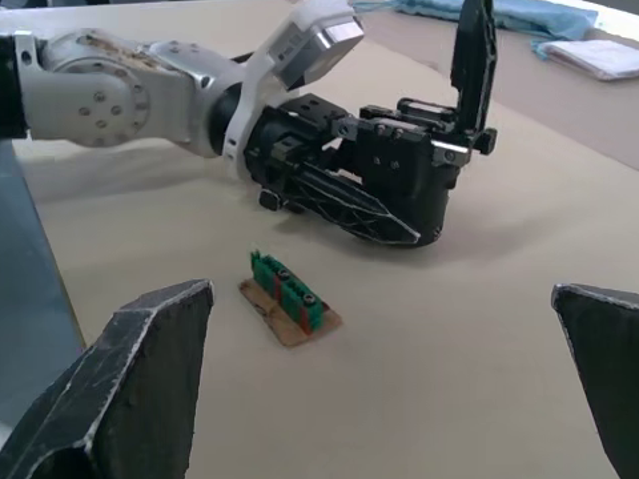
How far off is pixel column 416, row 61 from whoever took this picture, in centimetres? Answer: Approx. 57.1cm
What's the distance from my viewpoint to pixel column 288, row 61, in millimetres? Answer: Approx. 279mm
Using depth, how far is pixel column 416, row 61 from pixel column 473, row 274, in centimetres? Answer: Approx. 36.6cm
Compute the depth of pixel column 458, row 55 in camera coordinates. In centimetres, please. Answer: Approx. 24.6cm
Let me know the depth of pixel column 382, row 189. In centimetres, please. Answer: Approx. 27.5cm
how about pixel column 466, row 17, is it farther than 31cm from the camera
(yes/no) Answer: No
